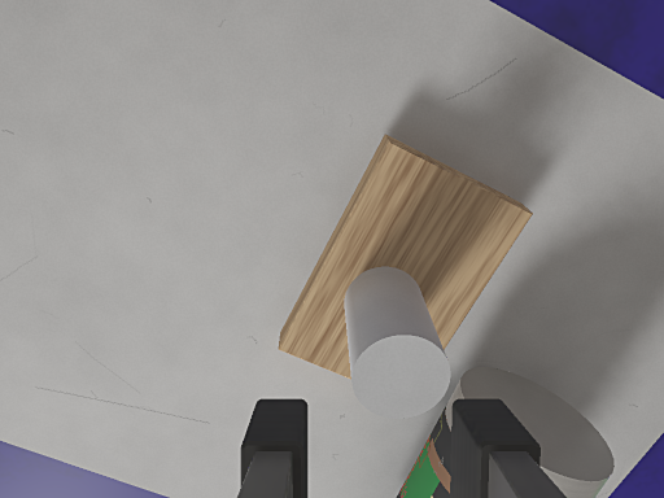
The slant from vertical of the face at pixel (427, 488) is 15°.
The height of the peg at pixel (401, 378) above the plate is 55 mm.
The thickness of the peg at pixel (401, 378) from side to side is 33 mm.
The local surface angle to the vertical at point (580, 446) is 0°.
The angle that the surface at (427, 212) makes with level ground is 0°.
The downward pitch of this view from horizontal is 68°.
